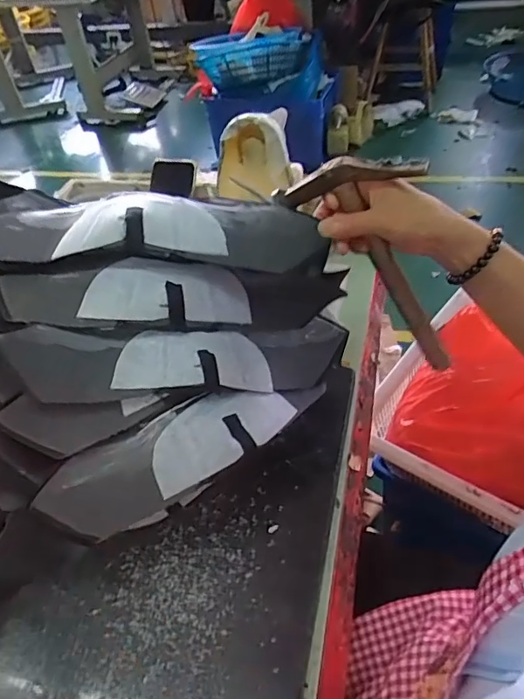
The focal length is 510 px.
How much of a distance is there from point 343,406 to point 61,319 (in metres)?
0.31

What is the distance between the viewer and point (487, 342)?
0.64 m

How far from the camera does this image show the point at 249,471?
0.51 m

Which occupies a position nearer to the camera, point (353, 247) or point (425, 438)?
point (353, 247)

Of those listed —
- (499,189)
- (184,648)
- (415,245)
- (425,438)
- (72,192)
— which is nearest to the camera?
(184,648)

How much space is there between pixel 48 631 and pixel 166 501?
14.7cm

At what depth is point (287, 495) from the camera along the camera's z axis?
0.50m

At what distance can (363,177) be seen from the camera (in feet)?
1.46

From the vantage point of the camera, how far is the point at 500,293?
48.6 centimetres

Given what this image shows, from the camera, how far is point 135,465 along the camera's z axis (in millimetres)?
425

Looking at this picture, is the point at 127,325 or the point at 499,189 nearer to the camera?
the point at 127,325

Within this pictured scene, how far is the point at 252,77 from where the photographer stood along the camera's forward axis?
2.28m

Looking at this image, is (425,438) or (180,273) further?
(425,438)

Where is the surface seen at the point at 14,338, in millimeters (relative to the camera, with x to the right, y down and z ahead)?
(-203, -9, 420)

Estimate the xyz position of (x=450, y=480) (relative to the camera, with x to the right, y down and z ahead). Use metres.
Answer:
(0.251, 0.174, 0.684)

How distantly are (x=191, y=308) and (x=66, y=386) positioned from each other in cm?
12.1

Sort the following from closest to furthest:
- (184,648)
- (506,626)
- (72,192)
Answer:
(506,626) < (184,648) < (72,192)

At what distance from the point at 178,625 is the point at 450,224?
0.41m

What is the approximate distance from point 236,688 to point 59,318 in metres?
0.32

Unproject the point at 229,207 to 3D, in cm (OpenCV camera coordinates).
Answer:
(-3.0, -12.8, 46.3)

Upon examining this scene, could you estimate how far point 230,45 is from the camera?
231.6cm

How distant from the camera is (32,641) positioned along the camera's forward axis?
42.2 cm

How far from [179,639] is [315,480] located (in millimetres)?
184
